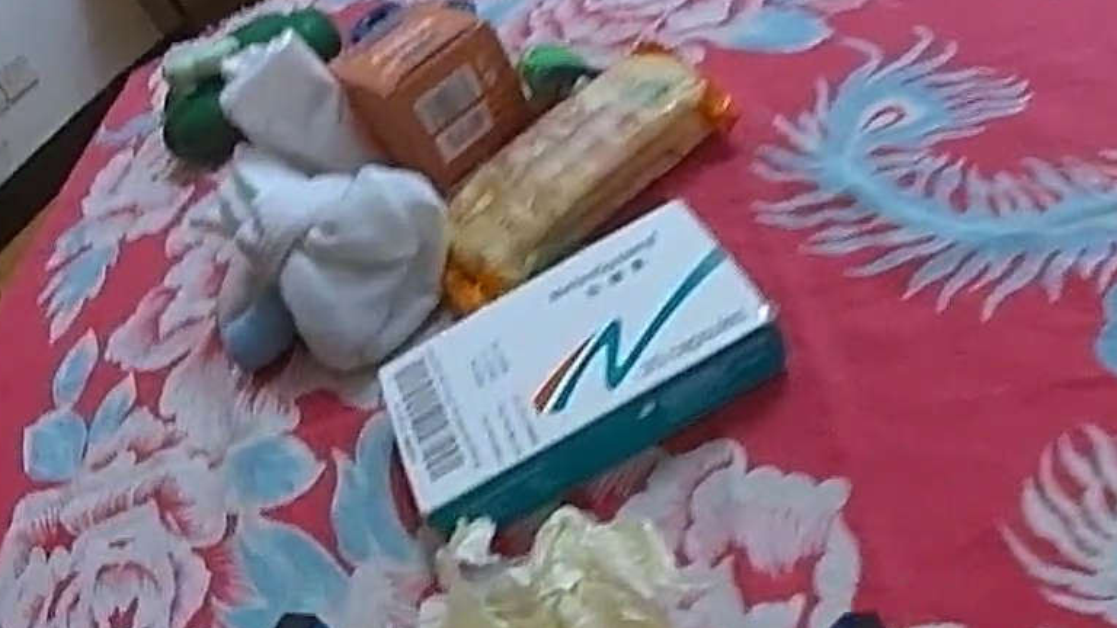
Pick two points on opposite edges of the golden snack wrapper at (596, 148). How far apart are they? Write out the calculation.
Actual size ≈ 9.5 cm
Opposite edges: (445, 278), (692, 67)
Size in the image = √((692 - 445)² + (278 - 67)²) = 325 px
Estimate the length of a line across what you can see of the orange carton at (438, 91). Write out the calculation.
Actual size ≈ 5.4 cm
Opposite edges: (368, 141), (504, 46)
Size in the image = √((504 - 368)² + (141 - 46)²) = 166 px
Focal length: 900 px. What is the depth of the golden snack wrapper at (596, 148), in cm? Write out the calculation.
Depth = focal length · actual size / size in the image = 900 · 9.5 / 325 = 26.3 cm
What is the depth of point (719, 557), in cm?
18.2
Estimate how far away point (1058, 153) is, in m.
0.211
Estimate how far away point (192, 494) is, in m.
0.249
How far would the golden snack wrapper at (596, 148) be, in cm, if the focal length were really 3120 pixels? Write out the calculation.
Depth = focal length · actual size / size in the image = 3120 · 9.5 / 325 = 91.2 cm
